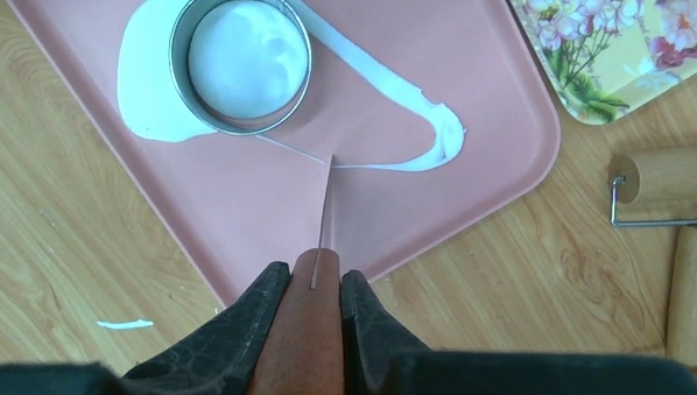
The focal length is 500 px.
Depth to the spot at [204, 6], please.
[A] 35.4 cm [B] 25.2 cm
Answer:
B
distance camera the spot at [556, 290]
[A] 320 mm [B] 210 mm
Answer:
A
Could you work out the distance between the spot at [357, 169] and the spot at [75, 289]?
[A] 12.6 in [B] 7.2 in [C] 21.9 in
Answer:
B
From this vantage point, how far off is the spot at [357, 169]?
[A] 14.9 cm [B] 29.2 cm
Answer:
B
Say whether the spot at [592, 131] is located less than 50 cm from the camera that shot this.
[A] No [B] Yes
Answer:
B
